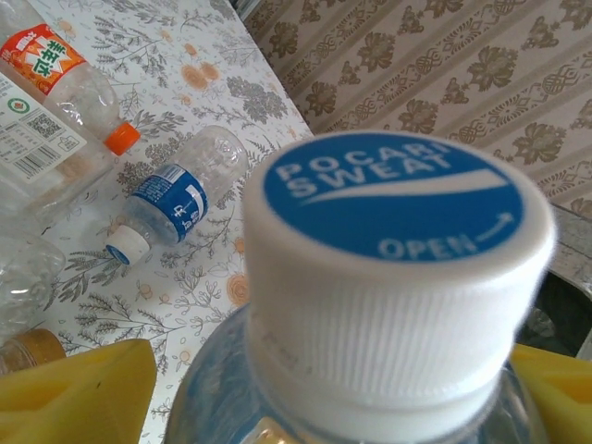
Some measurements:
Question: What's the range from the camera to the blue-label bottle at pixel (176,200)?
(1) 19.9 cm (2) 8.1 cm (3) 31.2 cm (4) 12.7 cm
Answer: 3

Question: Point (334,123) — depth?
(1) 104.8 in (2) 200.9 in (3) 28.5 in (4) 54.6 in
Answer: 3

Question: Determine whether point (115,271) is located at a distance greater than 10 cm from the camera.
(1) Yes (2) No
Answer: 1

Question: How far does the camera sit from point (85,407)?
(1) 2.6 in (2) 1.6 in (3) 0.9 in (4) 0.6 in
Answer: 1

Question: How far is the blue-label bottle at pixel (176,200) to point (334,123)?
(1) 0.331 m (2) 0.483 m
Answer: 2

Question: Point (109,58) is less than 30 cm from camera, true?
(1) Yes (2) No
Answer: 2

